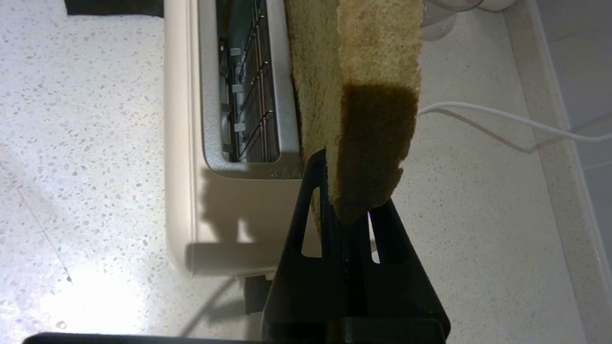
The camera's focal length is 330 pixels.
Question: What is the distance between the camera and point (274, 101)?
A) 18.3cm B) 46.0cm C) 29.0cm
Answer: A)

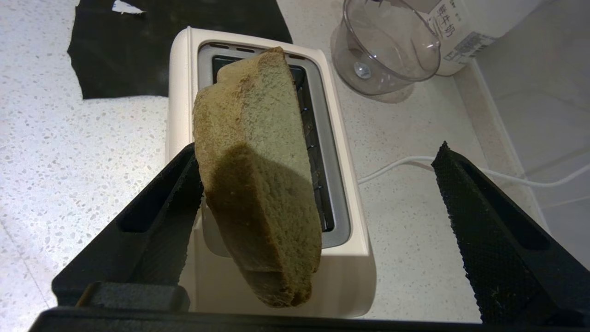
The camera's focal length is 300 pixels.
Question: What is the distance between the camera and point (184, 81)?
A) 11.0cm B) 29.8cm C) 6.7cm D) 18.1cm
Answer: D)

